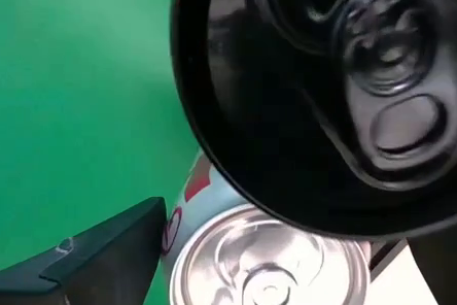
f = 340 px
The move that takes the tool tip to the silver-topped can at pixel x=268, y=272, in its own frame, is 0.01 m left, 0.00 m down and 0.02 m back.
